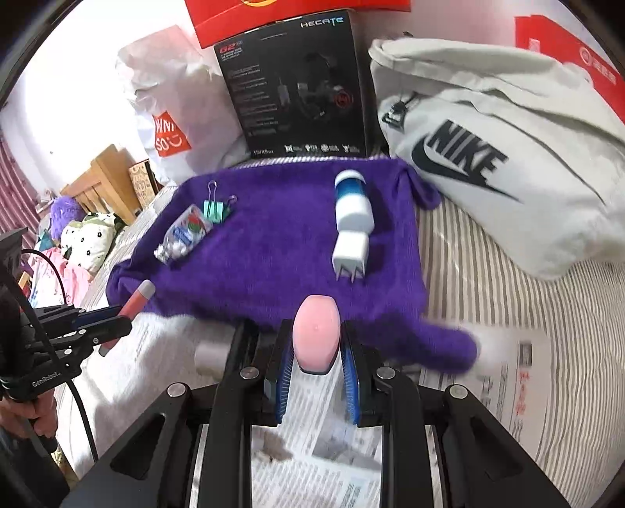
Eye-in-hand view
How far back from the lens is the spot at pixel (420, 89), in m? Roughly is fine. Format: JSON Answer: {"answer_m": 0.21}
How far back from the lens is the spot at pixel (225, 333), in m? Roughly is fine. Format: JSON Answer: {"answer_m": 0.20}
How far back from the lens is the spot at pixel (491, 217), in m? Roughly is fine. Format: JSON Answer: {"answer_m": 0.19}
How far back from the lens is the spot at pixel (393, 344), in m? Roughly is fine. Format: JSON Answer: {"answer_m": 0.15}
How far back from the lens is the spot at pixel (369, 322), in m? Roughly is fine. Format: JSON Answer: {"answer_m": 0.15}
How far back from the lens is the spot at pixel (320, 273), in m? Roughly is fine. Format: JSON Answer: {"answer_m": 0.22}
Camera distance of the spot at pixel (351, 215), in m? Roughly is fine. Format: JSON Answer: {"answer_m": 0.21}
